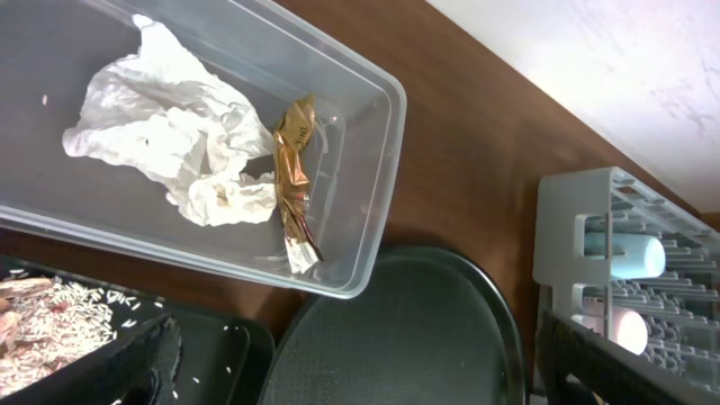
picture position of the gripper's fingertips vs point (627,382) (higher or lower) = Higher
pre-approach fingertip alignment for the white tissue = Left by 14 cm and up by 1 cm
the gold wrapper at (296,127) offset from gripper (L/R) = Left by 6 cm
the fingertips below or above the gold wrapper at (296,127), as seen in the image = Below
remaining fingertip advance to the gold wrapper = 25 cm
